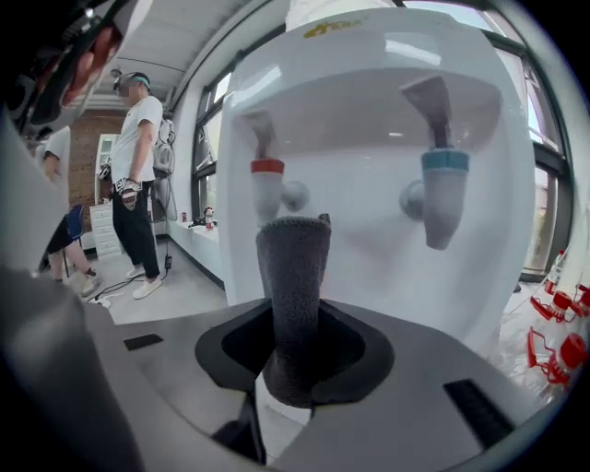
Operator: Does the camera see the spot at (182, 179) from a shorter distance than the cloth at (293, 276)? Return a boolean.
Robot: False
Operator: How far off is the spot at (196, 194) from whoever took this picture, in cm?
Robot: Approximately 176.0 cm
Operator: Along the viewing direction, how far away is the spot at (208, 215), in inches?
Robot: Approximately 43.5 in
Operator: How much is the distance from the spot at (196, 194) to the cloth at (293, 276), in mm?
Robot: Approximately 2297 mm
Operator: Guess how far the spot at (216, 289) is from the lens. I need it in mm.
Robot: Approximately 944 mm
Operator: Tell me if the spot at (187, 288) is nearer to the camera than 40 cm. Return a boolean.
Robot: False
